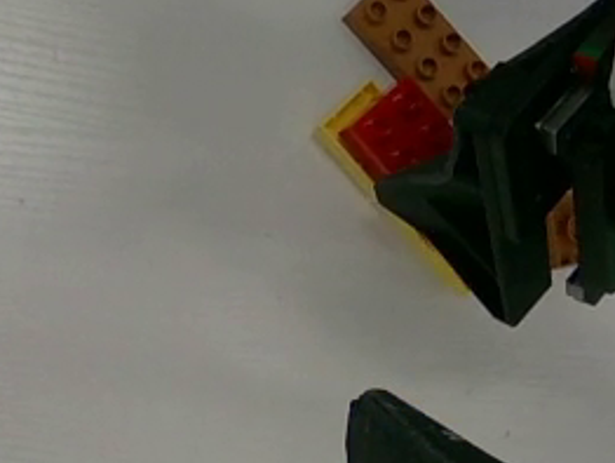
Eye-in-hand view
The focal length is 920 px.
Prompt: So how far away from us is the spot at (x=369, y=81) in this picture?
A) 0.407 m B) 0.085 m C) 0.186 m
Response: A) 0.407 m

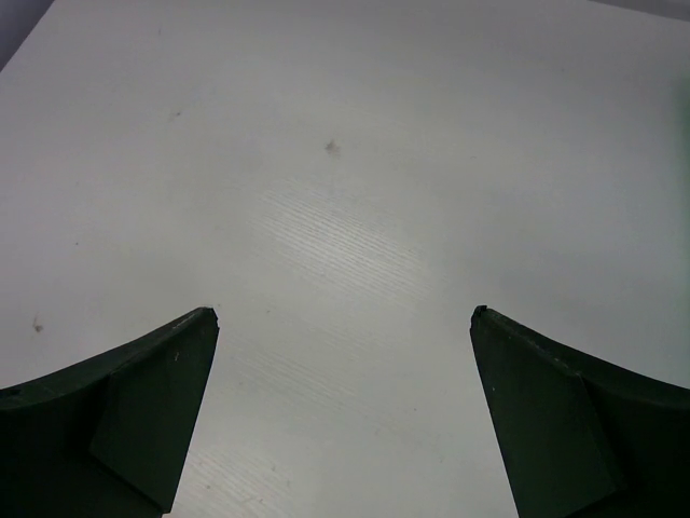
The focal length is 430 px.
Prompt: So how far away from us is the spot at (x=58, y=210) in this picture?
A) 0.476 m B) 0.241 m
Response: A) 0.476 m

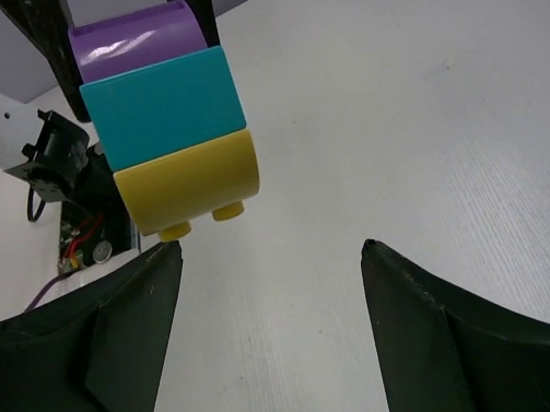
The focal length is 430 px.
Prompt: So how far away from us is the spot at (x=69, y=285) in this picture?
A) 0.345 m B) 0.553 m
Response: B) 0.553 m

